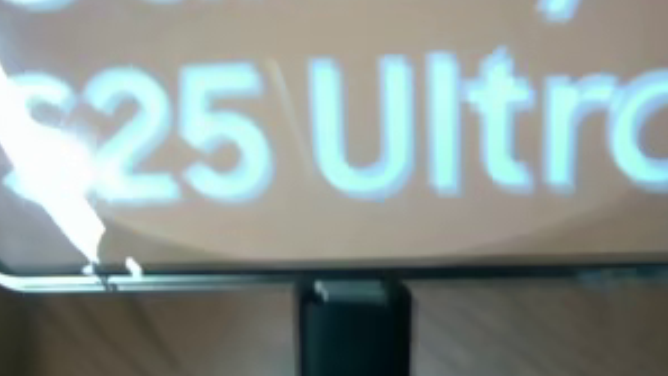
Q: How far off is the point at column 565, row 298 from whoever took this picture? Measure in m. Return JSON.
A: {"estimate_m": 0.30}
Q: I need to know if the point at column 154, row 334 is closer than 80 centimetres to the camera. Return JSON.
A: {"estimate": true}
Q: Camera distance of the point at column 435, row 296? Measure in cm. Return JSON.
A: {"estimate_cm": 32}
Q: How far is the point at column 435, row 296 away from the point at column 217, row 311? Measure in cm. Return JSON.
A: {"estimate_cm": 11}
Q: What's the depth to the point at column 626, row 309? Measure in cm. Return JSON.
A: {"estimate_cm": 29}
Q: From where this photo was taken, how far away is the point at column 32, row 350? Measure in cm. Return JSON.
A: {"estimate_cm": 38}
